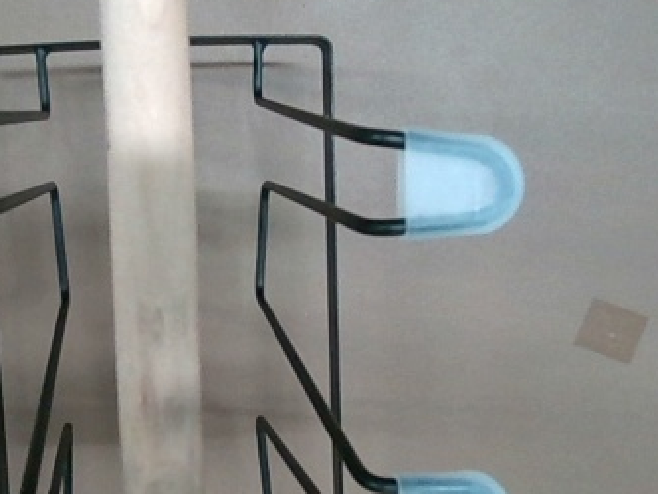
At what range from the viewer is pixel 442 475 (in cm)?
36.8

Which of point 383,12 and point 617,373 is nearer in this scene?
point 383,12

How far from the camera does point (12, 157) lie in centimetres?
30.9

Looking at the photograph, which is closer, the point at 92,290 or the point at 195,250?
the point at 195,250

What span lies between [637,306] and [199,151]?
8.39 inches

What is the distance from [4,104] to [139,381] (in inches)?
9.03

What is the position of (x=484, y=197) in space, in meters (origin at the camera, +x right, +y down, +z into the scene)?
(0.030, -0.010, 0.156)

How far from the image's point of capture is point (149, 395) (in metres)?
0.12

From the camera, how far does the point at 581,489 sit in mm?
384

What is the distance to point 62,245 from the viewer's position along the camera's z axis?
31.8cm

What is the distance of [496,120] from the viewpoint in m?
0.35

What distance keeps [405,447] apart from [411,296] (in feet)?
0.23

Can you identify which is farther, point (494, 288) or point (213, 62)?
point (494, 288)

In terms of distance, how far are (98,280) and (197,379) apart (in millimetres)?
214

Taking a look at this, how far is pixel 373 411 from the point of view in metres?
0.36

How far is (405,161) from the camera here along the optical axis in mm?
156

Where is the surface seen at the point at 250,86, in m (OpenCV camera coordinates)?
(-0.034, -0.068, 0.326)

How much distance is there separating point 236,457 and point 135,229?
251 mm

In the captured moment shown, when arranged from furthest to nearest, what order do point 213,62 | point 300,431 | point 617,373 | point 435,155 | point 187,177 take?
point 617,373, point 300,431, point 213,62, point 435,155, point 187,177

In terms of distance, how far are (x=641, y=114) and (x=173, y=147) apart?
0.974 feet

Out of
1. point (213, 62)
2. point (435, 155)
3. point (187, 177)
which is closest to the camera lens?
point (187, 177)

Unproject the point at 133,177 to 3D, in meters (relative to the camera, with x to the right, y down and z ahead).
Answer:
(-0.030, -0.011, 0.116)

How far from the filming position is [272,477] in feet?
1.16
